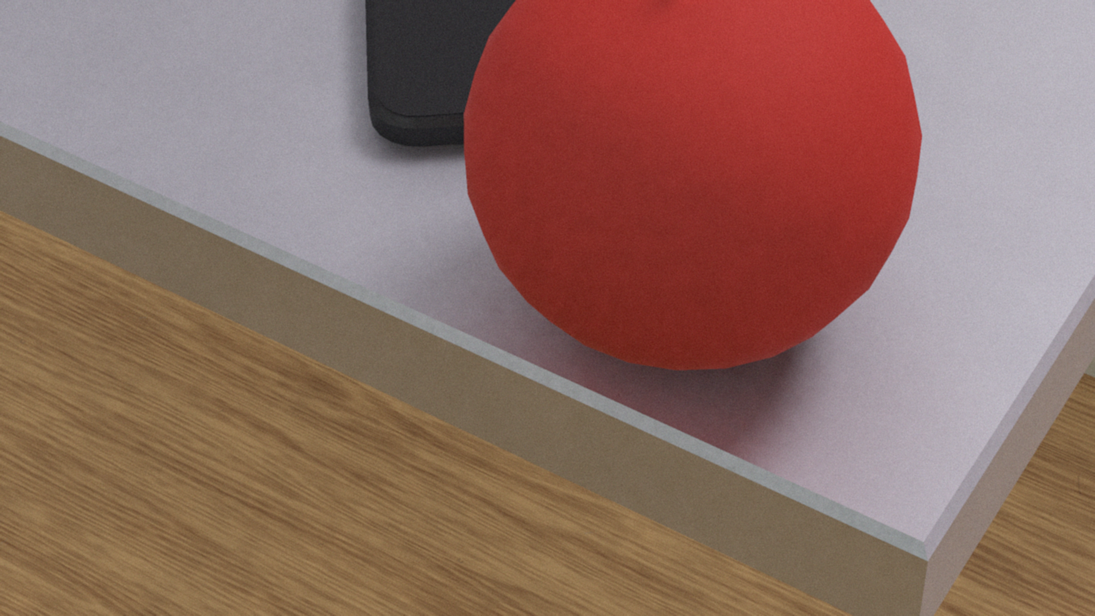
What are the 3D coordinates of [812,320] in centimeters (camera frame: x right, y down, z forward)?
(4.7, 0.2, 41.1)

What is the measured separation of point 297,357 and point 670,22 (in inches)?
51.59

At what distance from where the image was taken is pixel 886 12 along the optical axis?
19.97 inches

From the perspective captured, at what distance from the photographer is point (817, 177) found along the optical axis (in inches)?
15.38

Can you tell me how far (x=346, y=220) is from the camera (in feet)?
1.541

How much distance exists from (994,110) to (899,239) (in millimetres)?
43

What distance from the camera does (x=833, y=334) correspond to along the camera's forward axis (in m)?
0.445

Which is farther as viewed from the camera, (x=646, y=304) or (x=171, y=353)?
(x=171, y=353)

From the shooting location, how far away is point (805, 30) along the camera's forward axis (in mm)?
395

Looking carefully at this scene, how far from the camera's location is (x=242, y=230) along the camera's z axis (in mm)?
469

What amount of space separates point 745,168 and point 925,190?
3.73 inches

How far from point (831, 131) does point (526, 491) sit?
1216 millimetres

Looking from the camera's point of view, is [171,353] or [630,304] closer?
[630,304]

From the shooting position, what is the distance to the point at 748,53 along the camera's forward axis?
38.9 cm

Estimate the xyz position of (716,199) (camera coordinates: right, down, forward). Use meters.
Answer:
(0.028, -0.018, 0.387)

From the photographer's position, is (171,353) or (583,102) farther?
(171,353)

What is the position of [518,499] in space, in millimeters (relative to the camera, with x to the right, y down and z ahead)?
(-19, 131, 1591)

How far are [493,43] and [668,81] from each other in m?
0.041

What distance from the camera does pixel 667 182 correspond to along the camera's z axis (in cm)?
38.6

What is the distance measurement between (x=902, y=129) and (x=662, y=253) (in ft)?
0.161

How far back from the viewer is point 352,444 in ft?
5.343
